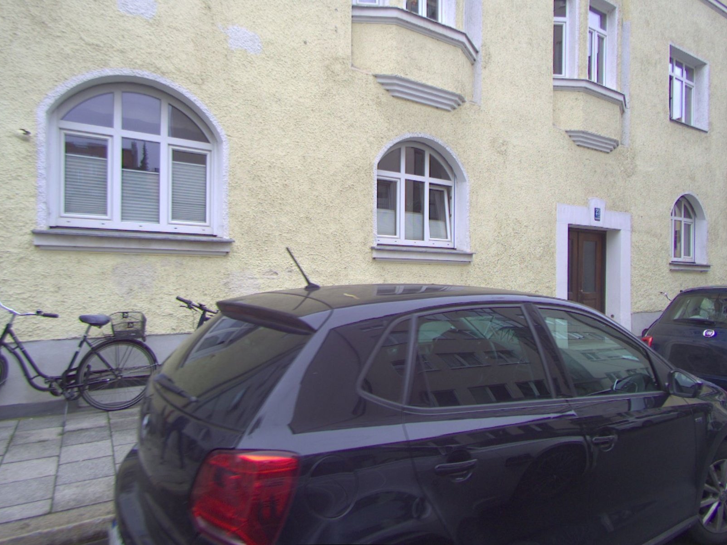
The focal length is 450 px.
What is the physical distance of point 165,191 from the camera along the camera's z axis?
197 inches

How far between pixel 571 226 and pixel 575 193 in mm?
628

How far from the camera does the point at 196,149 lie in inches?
206

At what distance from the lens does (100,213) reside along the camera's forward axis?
467 cm

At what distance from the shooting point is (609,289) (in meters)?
9.59

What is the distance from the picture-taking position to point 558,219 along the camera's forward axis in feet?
27.6

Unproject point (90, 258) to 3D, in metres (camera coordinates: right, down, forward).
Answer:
(-2.76, -0.14, 4.42)

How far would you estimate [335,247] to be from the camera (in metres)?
5.95

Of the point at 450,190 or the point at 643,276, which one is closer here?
the point at 450,190

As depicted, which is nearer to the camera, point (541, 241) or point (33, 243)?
point (33, 243)

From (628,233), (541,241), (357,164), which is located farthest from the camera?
(628,233)

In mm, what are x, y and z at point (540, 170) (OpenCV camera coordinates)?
(3184, -1773, 8217)

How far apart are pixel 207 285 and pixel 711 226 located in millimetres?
12811

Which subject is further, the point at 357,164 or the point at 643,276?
the point at 643,276

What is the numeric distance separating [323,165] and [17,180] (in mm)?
3251

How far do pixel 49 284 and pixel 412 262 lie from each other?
4469mm

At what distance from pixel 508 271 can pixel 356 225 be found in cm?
308

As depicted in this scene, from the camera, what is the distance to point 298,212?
562 cm

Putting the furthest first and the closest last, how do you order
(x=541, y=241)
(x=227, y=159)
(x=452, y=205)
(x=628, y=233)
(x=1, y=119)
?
(x=628, y=233)
(x=541, y=241)
(x=452, y=205)
(x=227, y=159)
(x=1, y=119)

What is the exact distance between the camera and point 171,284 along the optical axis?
4.83 m

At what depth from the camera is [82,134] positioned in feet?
14.9

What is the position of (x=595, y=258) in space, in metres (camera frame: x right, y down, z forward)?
(4.92, -0.29, 9.69)

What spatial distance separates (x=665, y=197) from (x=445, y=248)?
6.70 metres
